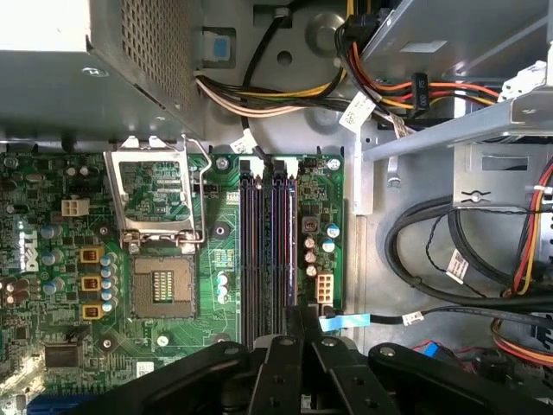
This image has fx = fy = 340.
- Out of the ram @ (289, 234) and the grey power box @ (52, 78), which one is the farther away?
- It would be the ram.
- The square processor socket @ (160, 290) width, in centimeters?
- I'd estimate 3.9 centimeters.
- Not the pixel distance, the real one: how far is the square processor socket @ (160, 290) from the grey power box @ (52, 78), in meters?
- Just about 0.156 meters.
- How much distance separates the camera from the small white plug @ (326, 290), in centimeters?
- Approximately 21.9 centimeters.
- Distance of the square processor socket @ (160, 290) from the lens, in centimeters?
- 22.2 centimeters from the camera.
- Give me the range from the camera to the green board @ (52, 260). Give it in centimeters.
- Maybe 20.8 centimeters.
